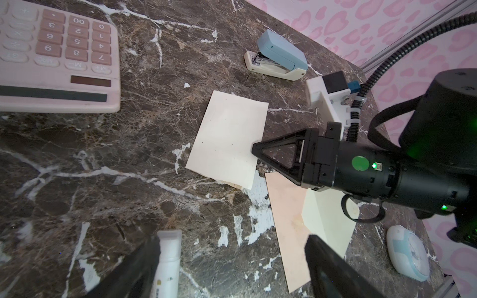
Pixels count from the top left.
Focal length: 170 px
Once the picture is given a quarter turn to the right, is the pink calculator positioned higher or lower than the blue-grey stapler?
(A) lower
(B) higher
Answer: (B)
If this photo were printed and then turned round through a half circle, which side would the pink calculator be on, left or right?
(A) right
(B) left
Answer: (A)
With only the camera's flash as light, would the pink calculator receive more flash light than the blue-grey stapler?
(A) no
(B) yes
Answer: (B)
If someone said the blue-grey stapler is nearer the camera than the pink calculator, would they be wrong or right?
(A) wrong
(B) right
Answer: (A)
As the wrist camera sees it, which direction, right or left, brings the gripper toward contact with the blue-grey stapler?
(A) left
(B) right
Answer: (B)
